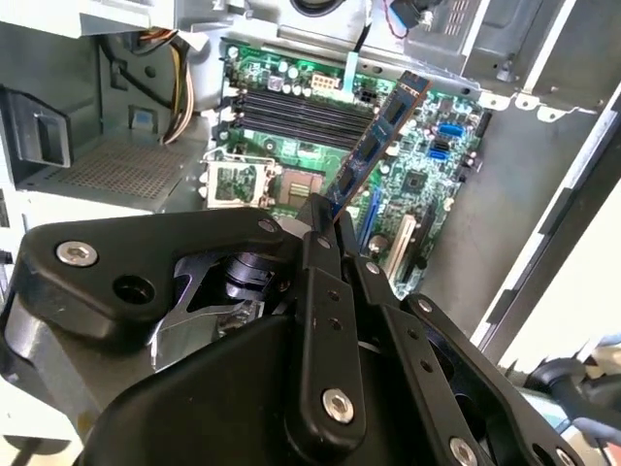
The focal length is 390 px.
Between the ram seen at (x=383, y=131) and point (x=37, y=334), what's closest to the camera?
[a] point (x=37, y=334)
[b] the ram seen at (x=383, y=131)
[a]

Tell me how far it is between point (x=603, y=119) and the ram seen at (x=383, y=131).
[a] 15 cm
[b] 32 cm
[a]

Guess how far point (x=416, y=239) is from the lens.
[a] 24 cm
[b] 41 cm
[b]

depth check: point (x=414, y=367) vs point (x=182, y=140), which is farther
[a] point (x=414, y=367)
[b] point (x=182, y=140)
[b]

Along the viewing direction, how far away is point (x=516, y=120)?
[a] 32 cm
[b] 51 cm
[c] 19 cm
[a]

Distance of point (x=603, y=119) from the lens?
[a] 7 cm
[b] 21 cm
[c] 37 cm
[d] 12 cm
[b]

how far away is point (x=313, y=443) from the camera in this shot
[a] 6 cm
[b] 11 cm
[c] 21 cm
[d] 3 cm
[a]

